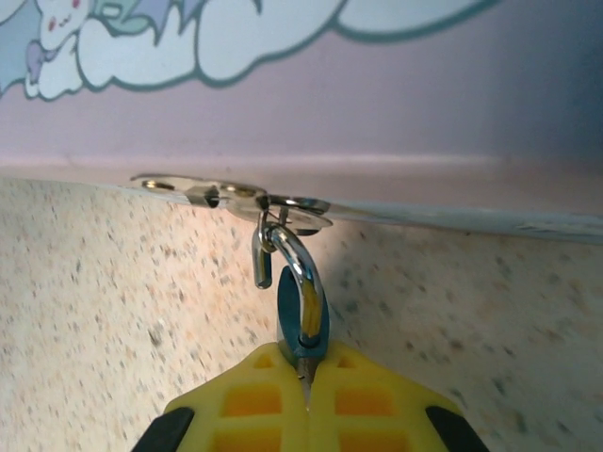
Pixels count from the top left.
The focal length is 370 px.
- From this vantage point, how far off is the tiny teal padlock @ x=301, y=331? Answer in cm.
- The tiny teal padlock @ x=301, y=331 sits about 8.3 centimeters away.
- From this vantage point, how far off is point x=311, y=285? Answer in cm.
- Point x=311, y=285 sits about 8.0 centimeters away.
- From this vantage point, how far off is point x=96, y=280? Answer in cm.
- Point x=96, y=280 sits about 16.8 centimeters away.
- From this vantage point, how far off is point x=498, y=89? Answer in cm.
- Point x=498, y=89 sits about 3.5 centimeters away.
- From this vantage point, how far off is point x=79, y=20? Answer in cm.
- Point x=79, y=20 sits about 6.6 centimeters away.
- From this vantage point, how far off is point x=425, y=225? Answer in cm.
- Point x=425, y=225 sits about 9.5 centimeters away.
